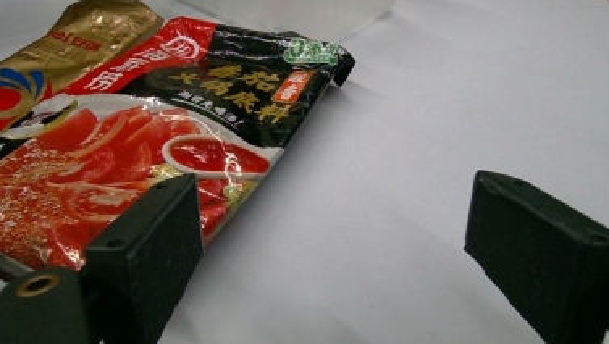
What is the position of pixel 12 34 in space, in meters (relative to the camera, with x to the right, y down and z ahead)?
(-0.275, -0.129, 0.324)

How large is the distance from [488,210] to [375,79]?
0.187 meters

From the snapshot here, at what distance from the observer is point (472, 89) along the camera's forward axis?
246mm

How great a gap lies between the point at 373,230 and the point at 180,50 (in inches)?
7.06

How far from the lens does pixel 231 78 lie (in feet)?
0.706

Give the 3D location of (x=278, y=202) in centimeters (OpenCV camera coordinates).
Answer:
(-1.4, 1.6, 18.4)

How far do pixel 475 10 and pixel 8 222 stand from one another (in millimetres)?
382

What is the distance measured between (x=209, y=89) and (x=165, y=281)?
0.146 m

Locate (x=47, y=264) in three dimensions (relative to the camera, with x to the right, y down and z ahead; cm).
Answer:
(-9.4, 3.4, 12.7)

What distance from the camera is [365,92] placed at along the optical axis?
246 mm

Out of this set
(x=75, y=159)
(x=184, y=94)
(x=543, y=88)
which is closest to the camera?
(x=75, y=159)

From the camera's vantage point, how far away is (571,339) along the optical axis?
6.8cm

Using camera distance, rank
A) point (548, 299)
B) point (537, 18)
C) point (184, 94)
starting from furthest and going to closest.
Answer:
point (537, 18), point (184, 94), point (548, 299)

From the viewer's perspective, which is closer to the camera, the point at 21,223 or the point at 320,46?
the point at 21,223

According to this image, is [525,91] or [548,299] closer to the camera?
[548,299]

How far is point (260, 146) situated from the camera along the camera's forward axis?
0.572 feet

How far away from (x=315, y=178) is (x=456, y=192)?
0.075 m

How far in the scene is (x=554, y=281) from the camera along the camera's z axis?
6.9cm

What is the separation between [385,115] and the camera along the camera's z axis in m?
0.230

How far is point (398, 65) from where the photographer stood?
0.885 ft

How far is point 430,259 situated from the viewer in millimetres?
160

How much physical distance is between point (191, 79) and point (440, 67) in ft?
0.598

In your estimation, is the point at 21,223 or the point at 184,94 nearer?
the point at 21,223
